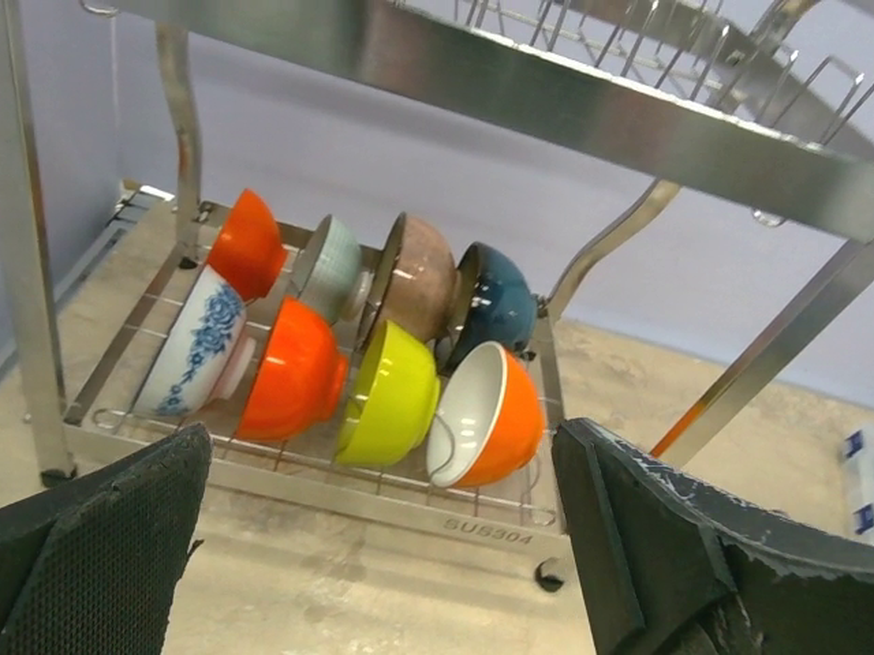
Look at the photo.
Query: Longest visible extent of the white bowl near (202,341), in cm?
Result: approx. 9.3 cm
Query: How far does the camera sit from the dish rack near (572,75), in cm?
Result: approx. 21.1 cm
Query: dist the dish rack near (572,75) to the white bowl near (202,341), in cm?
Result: approx. 27.8 cm
